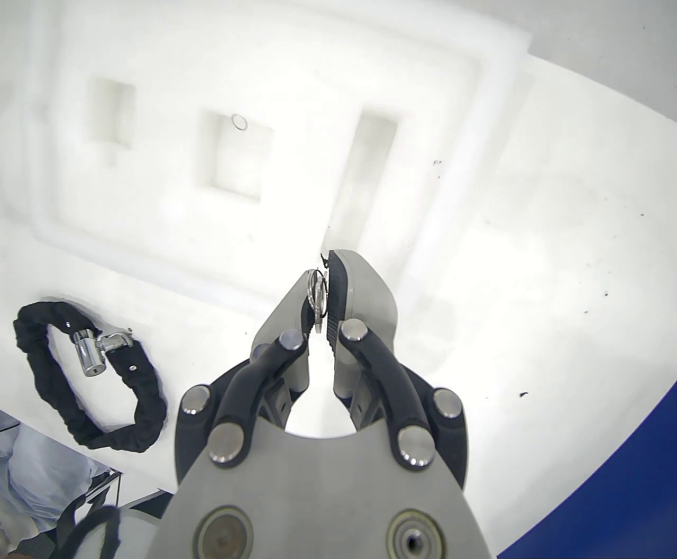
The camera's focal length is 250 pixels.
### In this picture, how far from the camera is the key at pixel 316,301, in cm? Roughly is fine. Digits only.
11

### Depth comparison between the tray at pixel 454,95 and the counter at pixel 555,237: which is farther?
counter

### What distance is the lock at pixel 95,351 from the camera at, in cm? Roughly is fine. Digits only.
24

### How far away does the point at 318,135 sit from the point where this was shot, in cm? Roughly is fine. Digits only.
15

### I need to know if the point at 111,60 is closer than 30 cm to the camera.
yes

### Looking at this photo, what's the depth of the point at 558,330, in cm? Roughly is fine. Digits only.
20

